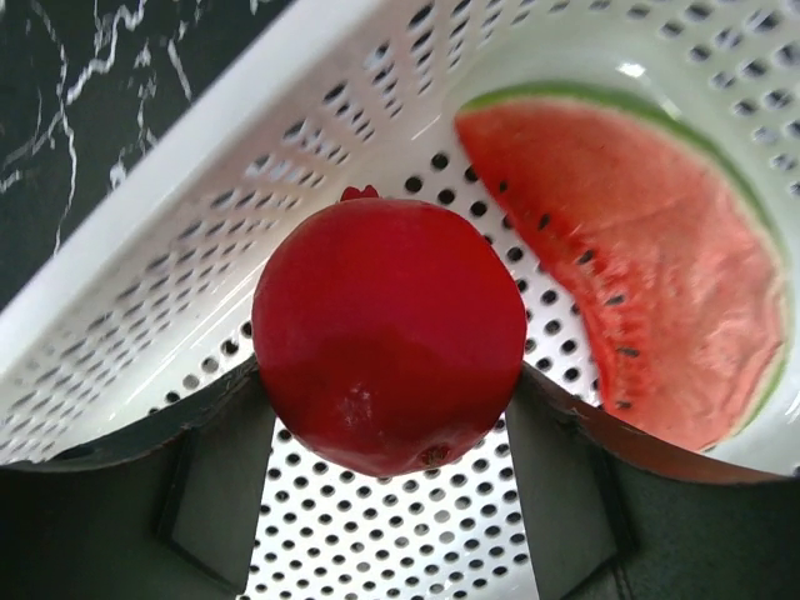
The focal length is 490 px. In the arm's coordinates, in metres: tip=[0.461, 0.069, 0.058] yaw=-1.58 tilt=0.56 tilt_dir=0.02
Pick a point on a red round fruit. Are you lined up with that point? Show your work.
Red round fruit: at (390, 311)
Where the gripper would land: (395, 367)
Offset right in the image ~ 0.000 m
Offset up in the image ~ 0.031 m
Image right, in the arm's axes = (cos(yaw), sin(yaw)) = (cos(-1.58), sin(-1.58)) = (-0.009, -1.000)
Image up, in the arm's axes = (-sin(yaw), cos(yaw)) = (1.000, -0.009)
Move = offset right * image right + offset up * image up = 0.000 * (-0.009, -1.000) + 0.031 * (1.000, -0.009) = (0.031, 0.000) m
New position = tip + move = (0.461, 0.069) + (0.031, 0.000) = (0.492, 0.069) m
Distance to move = sqrt(0.031**2 + 0.000**2) = 0.031 m
Lined up (within 0.02 m)? 0.031 >= 0.02, so no
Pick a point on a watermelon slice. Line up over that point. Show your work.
Watermelon slice: at (629, 206)
Where the gripper would land: (395, 367)
Offset right in the image ~ 0.066 m
Offset up in the image ~ 0.050 m
Image right, in the arm's axes = (cos(yaw), sin(yaw)) = (cos(-1.58), sin(-1.58)) = (-0.009, -1.000)
Image up, in the arm's axes = (-sin(yaw), cos(yaw)) = (1.000, -0.009)
Move = offset right * image right + offset up * image up = 0.066 * (-0.009, -1.000) + 0.050 * (1.000, -0.009) = (0.049, -0.066) m
New position = tip + move = (0.461, 0.069) + (0.049, -0.066) = (0.510, 0.003) m
Distance to move = sqrt(0.049**2 + (-0.066)**2) = 0.082 m
Already lined up (within 0.02 m)? 0.082 >= 0.02, so no
